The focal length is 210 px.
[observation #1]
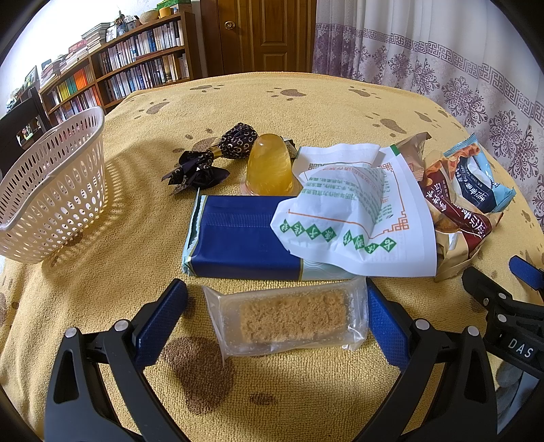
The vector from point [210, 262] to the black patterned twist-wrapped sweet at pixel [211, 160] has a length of 8.8 cm.
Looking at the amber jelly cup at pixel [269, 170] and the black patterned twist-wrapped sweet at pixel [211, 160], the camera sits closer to the amber jelly cup.
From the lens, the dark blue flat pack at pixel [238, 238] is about 11.5 cm away.
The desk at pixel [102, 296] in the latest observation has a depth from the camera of 10.2 cm.
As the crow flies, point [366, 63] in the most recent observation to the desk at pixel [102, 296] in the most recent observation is 116.6 cm.
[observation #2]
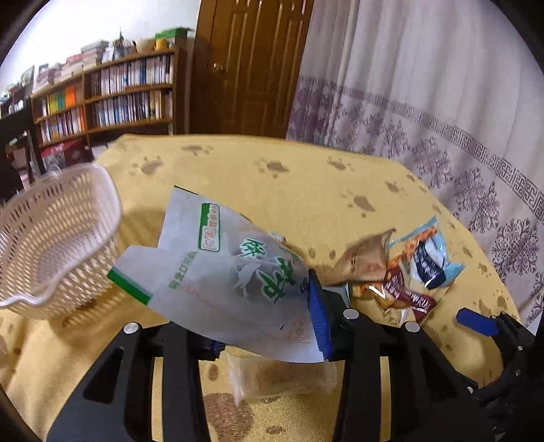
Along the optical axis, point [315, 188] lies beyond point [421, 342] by 28.3 cm.
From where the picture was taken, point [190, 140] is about 41.8 cm away.
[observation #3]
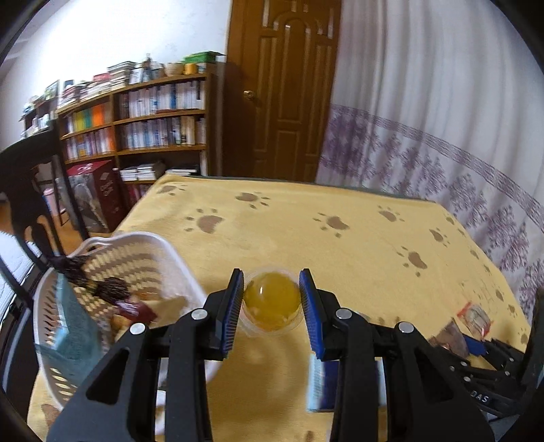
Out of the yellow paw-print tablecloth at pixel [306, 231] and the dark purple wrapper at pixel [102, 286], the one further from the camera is the yellow paw-print tablecloth.
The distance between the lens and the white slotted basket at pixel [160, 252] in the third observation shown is 18.8 cm.
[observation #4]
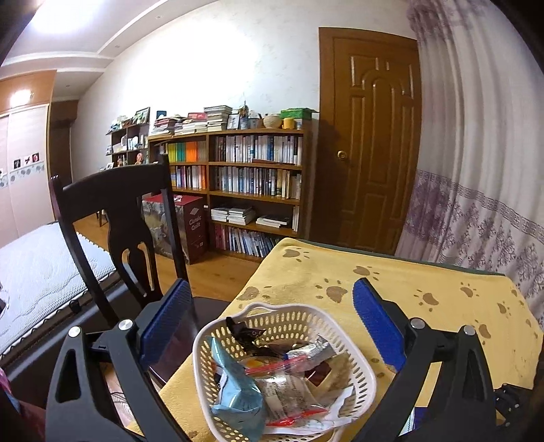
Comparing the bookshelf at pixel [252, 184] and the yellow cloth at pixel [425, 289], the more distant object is the bookshelf.
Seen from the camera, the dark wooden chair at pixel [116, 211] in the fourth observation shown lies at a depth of 45.0 cm.
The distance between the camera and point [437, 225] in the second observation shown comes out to 20.6 cm.
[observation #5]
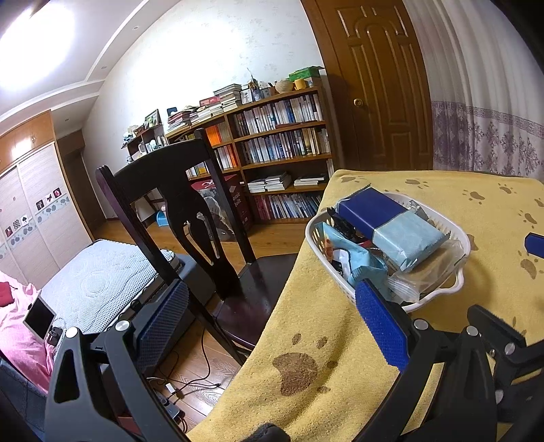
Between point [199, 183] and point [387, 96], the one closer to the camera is point [387, 96].
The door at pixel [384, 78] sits 114.4 cm from the camera.
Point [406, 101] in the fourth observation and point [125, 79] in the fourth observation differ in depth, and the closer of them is point [406, 101] in the fourth observation.
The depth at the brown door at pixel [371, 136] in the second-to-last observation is 137.8 cm.
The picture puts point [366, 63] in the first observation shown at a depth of 70.5 cm.
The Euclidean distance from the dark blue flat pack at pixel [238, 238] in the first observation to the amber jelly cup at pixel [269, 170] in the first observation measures 5.1 cm.
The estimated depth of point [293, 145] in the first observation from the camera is 16.0 cm.
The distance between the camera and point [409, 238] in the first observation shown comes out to 6.7 cm.
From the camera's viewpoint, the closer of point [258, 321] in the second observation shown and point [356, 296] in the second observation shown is point [258, 321] in the second observation shown.
